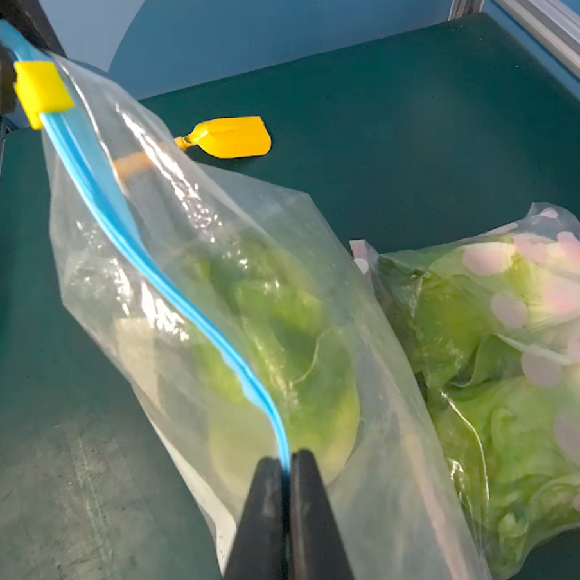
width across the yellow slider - 1.2 cm.
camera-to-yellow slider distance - 10.9 cm.
